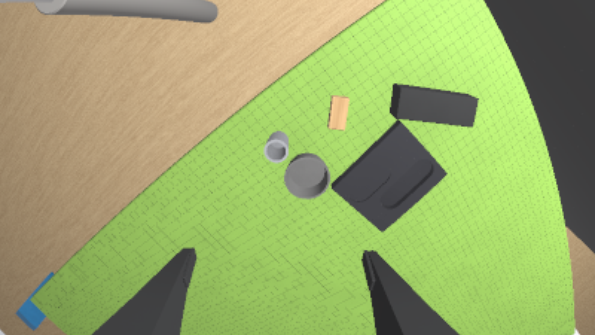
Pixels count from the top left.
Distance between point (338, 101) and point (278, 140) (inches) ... 3.6
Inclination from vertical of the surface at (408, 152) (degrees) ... 90
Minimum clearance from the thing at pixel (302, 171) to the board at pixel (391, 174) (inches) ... 0.4
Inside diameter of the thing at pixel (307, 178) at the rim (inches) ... 2.2
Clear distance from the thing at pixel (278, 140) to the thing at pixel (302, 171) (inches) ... 0.5
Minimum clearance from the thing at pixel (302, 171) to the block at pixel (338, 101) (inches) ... 1.6
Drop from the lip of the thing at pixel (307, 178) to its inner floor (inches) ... 0.9
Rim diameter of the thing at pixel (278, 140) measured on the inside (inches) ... 1.0
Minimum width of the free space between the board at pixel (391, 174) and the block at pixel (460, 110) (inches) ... 0.3
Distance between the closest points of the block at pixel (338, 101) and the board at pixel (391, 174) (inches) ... 1.9
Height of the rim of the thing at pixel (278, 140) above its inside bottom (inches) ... 1.6
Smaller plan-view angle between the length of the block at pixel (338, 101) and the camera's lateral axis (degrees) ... 84
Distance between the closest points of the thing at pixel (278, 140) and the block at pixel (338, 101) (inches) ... 2.2
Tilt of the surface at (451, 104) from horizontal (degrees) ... 0
